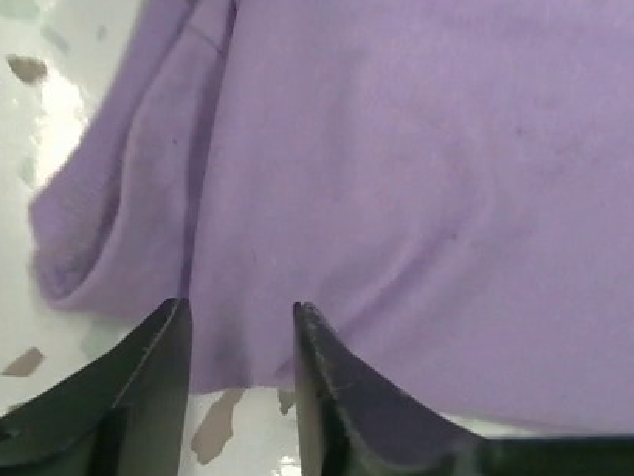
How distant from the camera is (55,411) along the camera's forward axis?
3.13 inches

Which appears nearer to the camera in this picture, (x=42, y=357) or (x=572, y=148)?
(x=42, y=357)

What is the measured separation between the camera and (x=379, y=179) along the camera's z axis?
0.201 meters

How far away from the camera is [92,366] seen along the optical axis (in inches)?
3.87

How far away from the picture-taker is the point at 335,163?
0.646 feet

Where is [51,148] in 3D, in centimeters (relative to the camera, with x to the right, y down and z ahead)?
(-8.8, -3.0, 19.4)

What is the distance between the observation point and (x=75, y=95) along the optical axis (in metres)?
0.196

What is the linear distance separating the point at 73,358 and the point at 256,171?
8.7cm

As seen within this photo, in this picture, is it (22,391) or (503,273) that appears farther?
(503,273)

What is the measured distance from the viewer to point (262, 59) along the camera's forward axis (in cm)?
18.9

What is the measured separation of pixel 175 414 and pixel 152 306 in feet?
0.250

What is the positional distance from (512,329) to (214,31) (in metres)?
0.146

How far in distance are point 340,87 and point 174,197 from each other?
0.067 m

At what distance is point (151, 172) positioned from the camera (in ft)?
0.650

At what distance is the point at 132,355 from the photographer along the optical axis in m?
0.103

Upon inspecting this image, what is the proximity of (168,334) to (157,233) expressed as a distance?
0.088m

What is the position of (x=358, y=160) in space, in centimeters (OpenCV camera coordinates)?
(1.3, -2.6, 19.9)

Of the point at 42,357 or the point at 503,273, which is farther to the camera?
the point at 503,273

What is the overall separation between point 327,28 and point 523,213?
0.094 metres

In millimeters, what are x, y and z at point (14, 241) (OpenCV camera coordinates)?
(-99, 1, 191)

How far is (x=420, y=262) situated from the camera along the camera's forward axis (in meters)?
0.206
